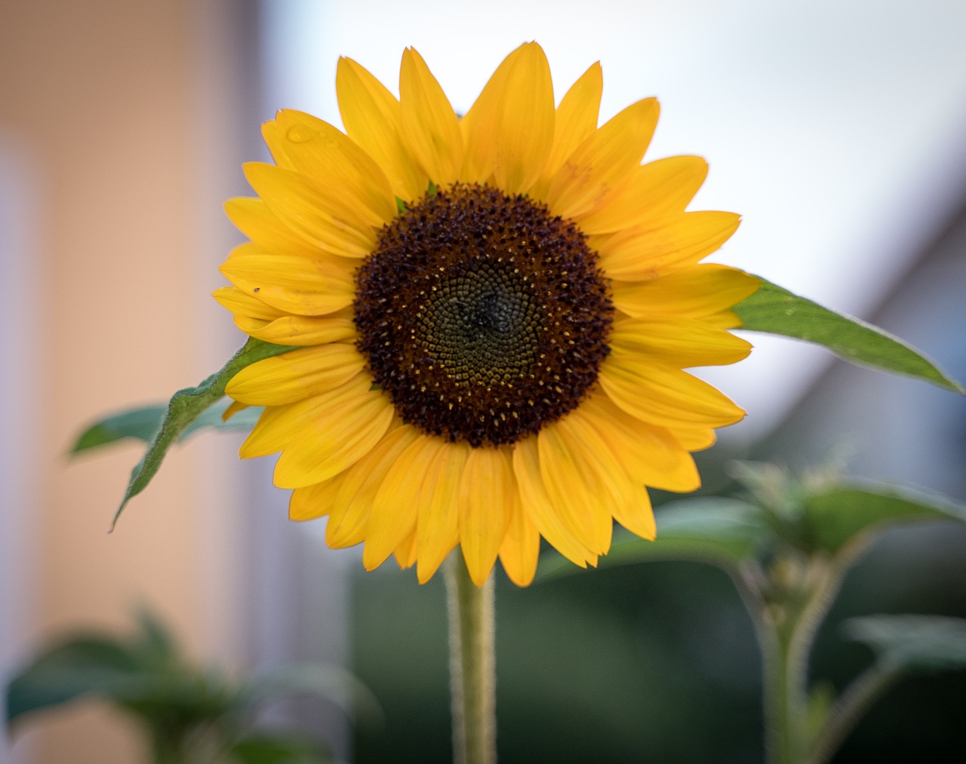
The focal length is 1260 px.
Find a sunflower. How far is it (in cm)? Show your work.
Position in the image: (481, 317)
Opposite edges: (299, 112), (651, 537)
Span in pixels = sqrt((651 - 299)^2 + (537 - 112)^2) = 552 px
Physical span ≈ 14.6 cm
Depth = focal length * physical span / span in pixels = 1260 * 14.6 / 552 = 33.3 cm
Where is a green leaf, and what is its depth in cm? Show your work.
Position in the image: (686, 537)
Opposite edges: (541, 566), (765, 522)
Span in pixels = sqrt((765 - 541)^2 + (566 - 522)^2) = 228 px
Physical span ≈ 7.7 cm
Depth = focal length * physical span / span in pixels = 1260 * 7.7 / 228 = 42.6 cm
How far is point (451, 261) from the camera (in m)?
0.34
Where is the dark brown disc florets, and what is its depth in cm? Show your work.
Position in the image: (482, 315)
Opposite edges: (403, 213), (559, 417)
Span in pixels = sqrt((559 - 403)^2 + (417 - 213)^2) = 257 px
Physical span ≈ 7.0 cm
Depth = focal length * physical span / span in pixels = 1260 * 7.0 / 257 = 34.3 cm
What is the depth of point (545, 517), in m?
0.33
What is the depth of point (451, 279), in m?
0.35
